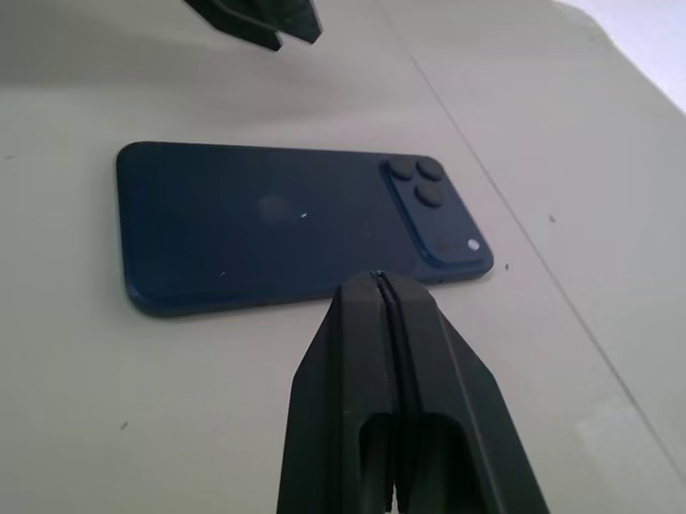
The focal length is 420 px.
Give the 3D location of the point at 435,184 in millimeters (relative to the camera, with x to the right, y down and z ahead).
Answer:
(53, -39, 228)

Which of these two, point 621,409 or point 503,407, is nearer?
point 503,407

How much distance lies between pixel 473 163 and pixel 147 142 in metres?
0.19

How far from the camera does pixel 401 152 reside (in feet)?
0.82

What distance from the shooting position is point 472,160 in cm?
26.9

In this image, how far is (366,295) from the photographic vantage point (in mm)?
80

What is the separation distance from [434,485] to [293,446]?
2.1cm

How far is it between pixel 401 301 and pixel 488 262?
149mm

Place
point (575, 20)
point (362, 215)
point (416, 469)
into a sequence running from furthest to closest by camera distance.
point (575, 20)
point (362, 215)
point (416, 469)

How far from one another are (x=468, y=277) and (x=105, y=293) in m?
0.16

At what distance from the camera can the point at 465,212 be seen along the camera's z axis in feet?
0.73

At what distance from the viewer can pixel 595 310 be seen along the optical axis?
23.2 centimetres

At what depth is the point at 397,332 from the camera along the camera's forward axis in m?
0.07

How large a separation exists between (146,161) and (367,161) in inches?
4.21

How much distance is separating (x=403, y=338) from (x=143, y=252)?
11.5cm

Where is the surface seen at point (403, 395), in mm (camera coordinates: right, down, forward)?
(10, 20, 61)

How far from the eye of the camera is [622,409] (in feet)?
0.64

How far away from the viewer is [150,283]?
14.5cm

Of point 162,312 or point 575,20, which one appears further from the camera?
point 575,20

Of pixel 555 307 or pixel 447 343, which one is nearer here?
pixel 447 343

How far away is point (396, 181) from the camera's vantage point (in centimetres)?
21.8

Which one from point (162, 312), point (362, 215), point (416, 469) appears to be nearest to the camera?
point (416, 469)

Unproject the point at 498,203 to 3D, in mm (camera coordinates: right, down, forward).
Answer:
(97, -32, 255)
